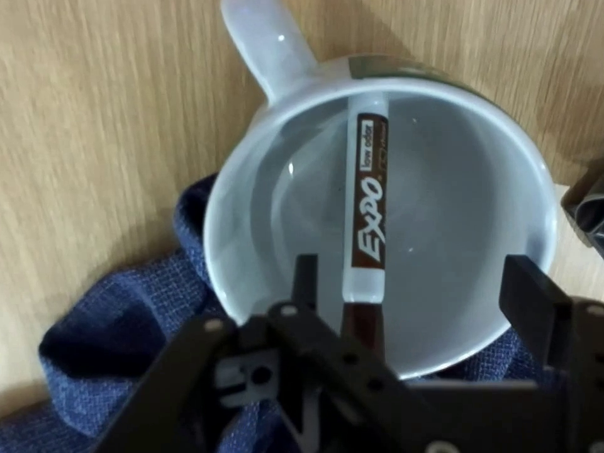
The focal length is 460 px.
Q1. Please determine how far apart the mug cup near (446, 207) and point (298, 171) are. (in centimetres)
A1. 7.1 cm.

Q2. Which has the larger depth value, the mug cup near (446, 207) or point (263, 352)?
A2. The mug cup near (446, 207).

Q3. Depth of point (538, 182) from the viewer, in centimetres?
A3. 14.2 cm.

Q4. does point (201, 354) exceed 30 cm in distance from the camera
Write 1 for yes and 0 for no.
A4. 0

Q5. What's the depth of point (314, 28) in this frame, in centimetres?
A5. 20.4 cm.

Q6. what's the real distance point (314, 28) to point (263, 352)
(in centimetres)
A6. 14.9 cm.

